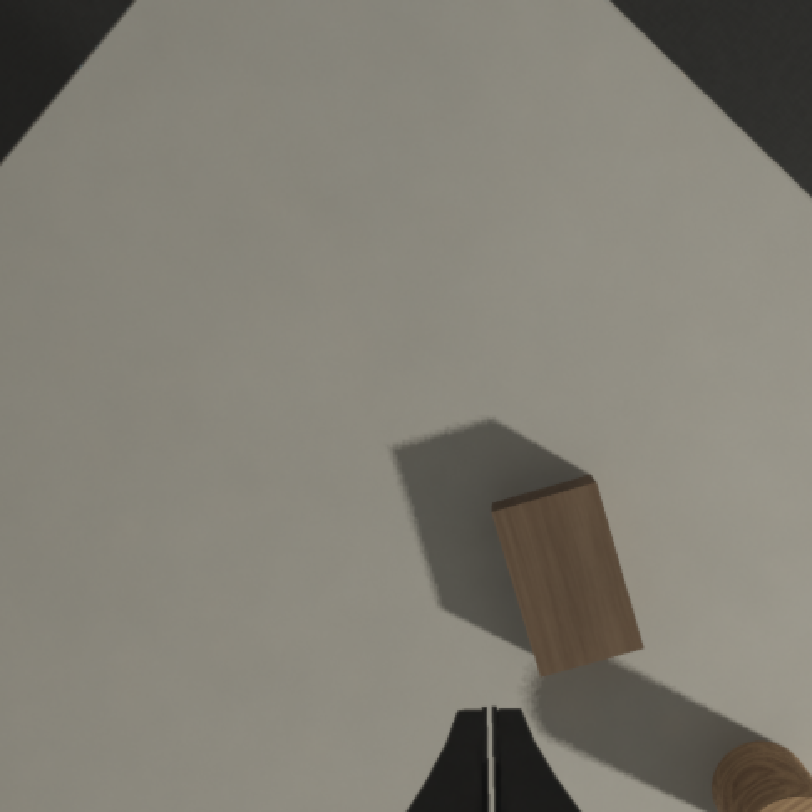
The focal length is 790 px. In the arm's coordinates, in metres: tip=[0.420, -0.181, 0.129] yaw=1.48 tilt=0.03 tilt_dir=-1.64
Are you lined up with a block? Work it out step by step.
Block: pixel (566, 575)
Where the gripper would land: (495, 575)
Error right in the picture: about 0.024 m
Error up in the picture: about 0.004 m
Picture right, in the arm's axes = (cos(yaw), sin(yaw)) = (cos(1.48), sin(1.48)) = (0.091, 0.996)
Picture up, in the arm's axes = (-sin(yaw), cos(yaw)) = (-0.996, 0.091)
Move = error right * picture right + error up * picture up = 0.024 * (0.091, 0.996) + 0.004 * (-0.996, 0.091) = (-0.002, 0.024) m
New position = tip + move = (0.420, -0.181) + (-0.002, 0.024) = (0.418, -0.157) m
Length of the move = sqrt((-0.002)^2 + 0.024^2) = 0.024 m
Lined up (within 0.02 m)? 0.024 >= 0.02, so no
